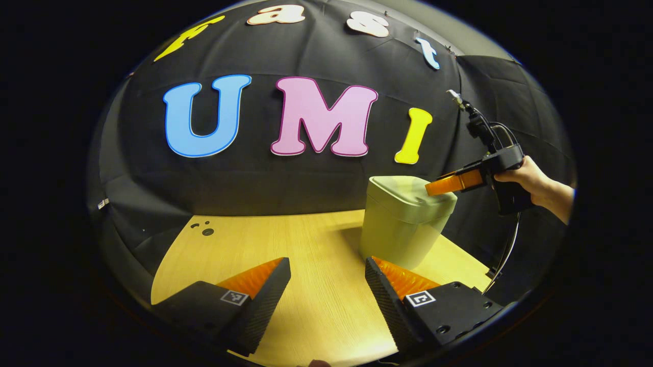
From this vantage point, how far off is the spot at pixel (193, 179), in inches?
17.5 inches.
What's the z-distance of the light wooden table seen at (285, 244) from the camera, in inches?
19.8 inches.
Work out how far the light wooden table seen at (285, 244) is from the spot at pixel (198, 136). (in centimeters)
48.9 centimeters.
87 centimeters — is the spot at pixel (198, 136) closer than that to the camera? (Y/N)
Y.
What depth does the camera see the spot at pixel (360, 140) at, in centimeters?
56.2 centimeters.
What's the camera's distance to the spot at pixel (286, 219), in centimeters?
64.9 centimeters.
